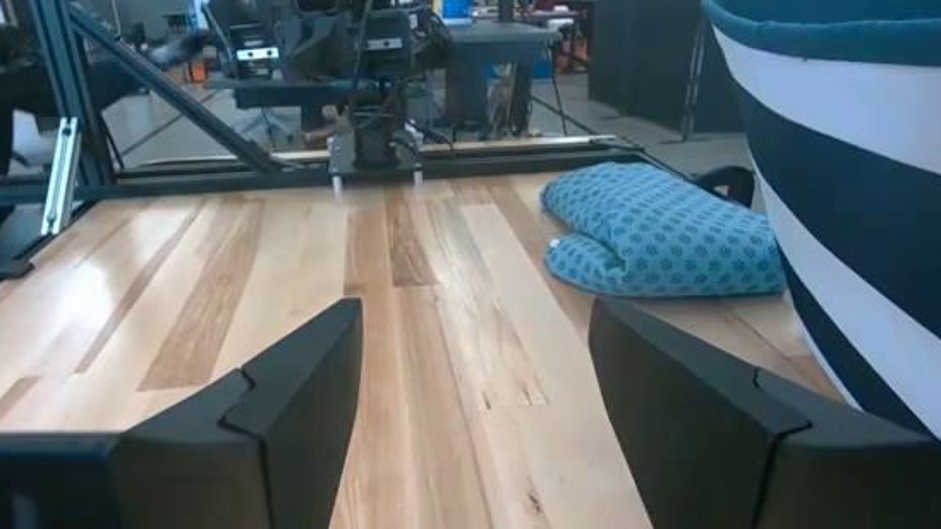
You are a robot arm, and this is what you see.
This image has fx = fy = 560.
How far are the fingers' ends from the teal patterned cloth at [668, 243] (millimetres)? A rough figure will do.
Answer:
Around 372 millimetres
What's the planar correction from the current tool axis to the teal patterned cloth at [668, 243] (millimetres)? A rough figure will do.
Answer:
180 millimetres right, 111 millimetres down
